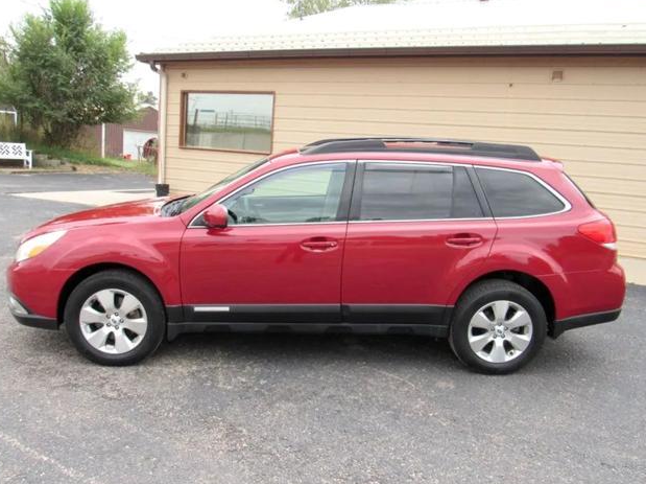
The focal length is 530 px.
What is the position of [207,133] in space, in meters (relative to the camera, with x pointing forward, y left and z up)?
(10.09, 2.23, 2.09)

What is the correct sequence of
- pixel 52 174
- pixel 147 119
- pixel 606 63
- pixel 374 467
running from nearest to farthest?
pixel 374 467, pixel 606 63, pixel 52 174, pixel 147 119

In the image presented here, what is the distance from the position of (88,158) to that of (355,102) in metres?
17.4

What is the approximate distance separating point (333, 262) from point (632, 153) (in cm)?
562

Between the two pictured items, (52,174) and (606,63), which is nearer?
(606,63)

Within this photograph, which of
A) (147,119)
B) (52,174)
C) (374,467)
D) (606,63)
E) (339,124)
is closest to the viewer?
(374,467)

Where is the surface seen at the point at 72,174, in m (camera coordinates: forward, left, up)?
(19.31, 9.23, 2.50)

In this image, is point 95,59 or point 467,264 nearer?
point 467,264

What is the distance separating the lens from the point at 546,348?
4566 mm

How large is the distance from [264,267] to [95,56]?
66.7 ft

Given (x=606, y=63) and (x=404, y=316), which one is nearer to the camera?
(x=404, y=316)

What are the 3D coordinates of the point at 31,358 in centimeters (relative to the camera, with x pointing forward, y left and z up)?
(391, 217, -86)

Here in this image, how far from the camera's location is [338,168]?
3941mm

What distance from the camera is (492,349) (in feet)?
12.8

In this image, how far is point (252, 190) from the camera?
3876 mm

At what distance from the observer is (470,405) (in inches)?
138

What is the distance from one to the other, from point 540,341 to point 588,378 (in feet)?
1.77

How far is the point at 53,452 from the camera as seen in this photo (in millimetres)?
2798

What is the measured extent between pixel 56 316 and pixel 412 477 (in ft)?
8.76

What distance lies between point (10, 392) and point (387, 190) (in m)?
2.89

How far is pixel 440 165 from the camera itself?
13.0 ft

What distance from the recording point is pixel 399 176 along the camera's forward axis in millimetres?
3941

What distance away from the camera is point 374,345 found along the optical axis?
447cm
